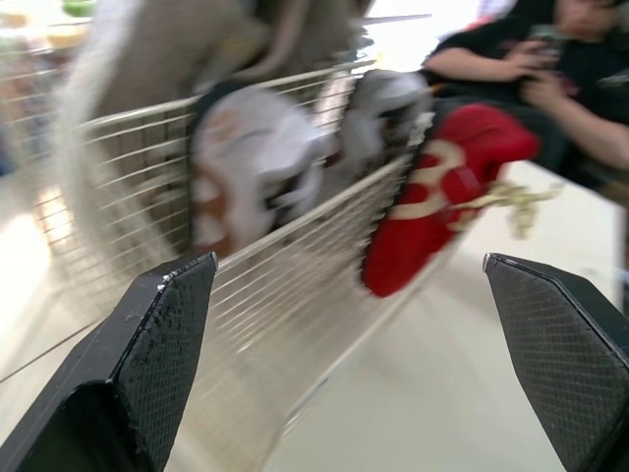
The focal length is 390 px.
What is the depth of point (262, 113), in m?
0.193
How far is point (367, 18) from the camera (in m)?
0.266
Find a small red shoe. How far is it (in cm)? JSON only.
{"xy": [453, 171], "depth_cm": 27.0}
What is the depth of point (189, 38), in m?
0.186
